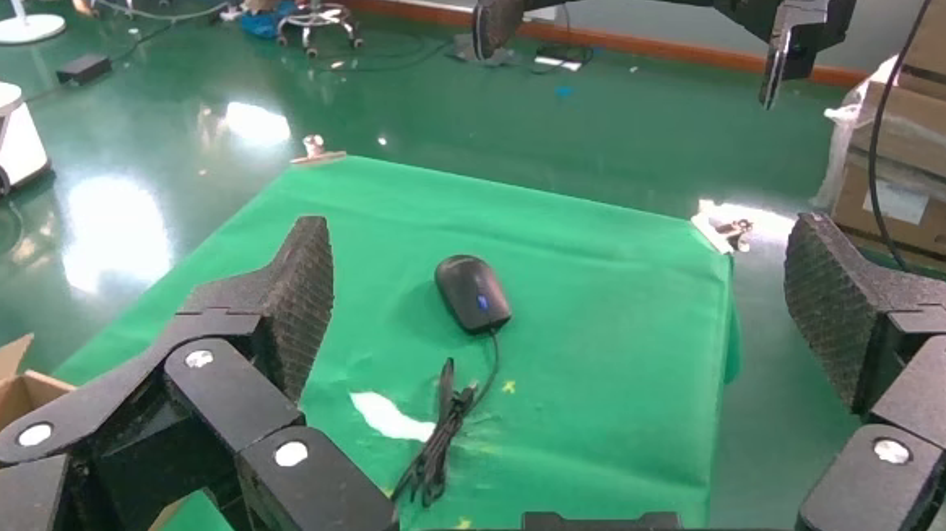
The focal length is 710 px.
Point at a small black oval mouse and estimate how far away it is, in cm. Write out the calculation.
Position in the image: (473, 293)
Endpoints: (447, 306), (498, 280)
Size in the image = sqrt((498 - 447)^2 + (306 - 280)^2) = 57 px
Real size: about 5.8 cm
Depth = focal length * real size / size in the image = 710 * 5.8 / 57 = 72.2 cm
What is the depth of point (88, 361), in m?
0.649
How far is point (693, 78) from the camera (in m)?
2.983
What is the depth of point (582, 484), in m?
0.564
